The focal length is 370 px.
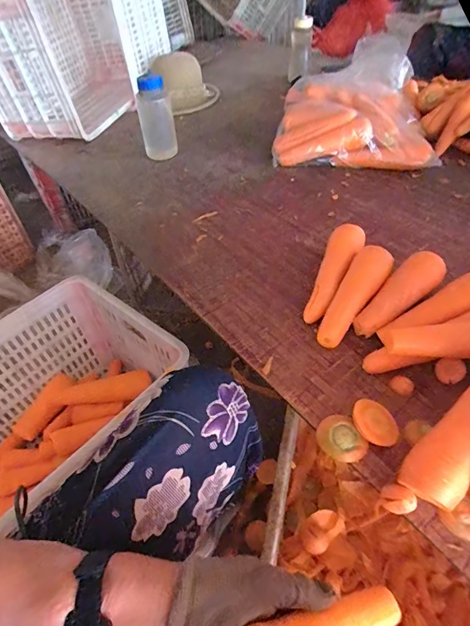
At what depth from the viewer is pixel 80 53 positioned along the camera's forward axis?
136.0cm

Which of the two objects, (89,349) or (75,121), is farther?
(75,121)

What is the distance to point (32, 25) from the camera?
92.9 cm

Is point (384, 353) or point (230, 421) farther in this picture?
point (384, 353)

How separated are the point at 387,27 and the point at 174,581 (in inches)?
102.08

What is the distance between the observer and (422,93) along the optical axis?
3.288 ft

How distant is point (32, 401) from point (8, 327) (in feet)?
0.703

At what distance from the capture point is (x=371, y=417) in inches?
17.08

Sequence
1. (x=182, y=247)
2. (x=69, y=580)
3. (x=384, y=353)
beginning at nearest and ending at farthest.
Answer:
(x=69, y=580)
(x=384, y=353)
(x=182, y=247)

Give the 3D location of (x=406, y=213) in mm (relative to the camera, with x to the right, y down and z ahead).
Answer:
(324, -186, 739)

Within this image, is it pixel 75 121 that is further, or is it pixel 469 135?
pixel 75 121

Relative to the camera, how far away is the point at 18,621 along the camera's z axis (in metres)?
0.251

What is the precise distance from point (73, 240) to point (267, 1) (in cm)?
127.2

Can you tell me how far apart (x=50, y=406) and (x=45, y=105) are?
34.79 inches

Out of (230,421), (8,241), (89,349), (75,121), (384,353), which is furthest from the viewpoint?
(8,241)

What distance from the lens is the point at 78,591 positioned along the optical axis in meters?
0.264

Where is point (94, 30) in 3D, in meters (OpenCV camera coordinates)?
(-0.469, -0.930, 1.283)

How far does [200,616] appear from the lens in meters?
0.255

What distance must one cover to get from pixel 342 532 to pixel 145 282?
82.1cm

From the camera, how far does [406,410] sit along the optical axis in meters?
0.458

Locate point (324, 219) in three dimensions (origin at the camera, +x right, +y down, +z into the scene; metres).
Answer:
(0.170, -0.176, 0.738)

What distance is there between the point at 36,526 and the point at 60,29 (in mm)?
1437

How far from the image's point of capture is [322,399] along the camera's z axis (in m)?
0.472
